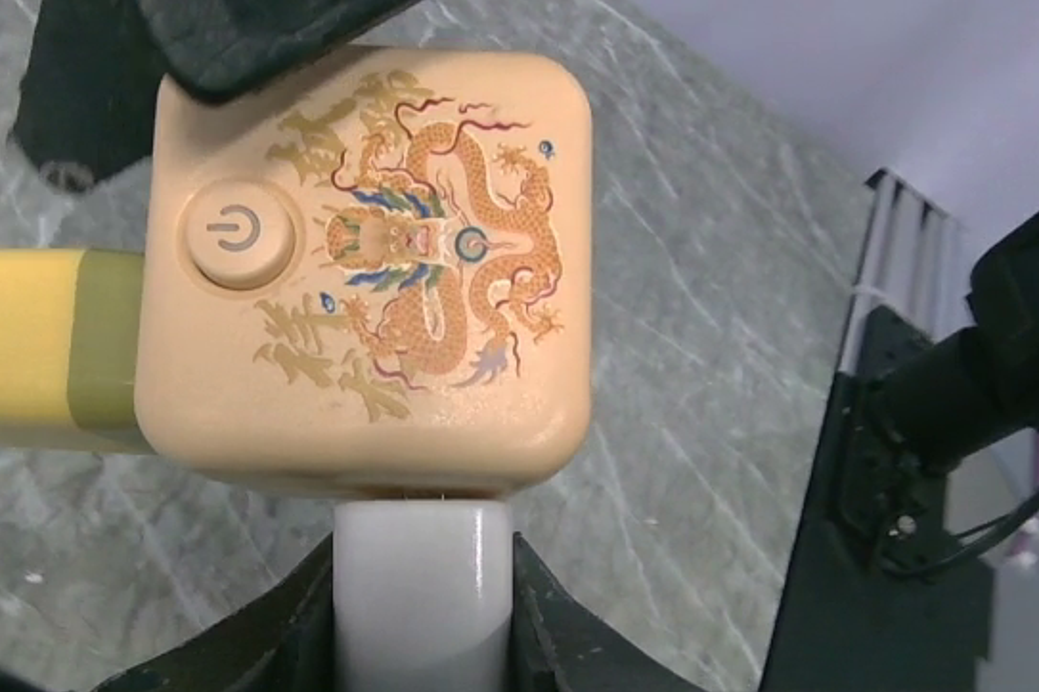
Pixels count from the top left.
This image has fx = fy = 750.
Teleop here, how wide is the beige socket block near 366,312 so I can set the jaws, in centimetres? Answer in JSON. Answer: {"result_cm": 5.4}
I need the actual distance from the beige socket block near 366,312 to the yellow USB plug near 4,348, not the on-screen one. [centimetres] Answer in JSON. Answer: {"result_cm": 5.4}
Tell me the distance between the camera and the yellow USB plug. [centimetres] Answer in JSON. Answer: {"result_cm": 10.3}
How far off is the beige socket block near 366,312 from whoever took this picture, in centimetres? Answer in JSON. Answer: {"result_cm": 8.9}
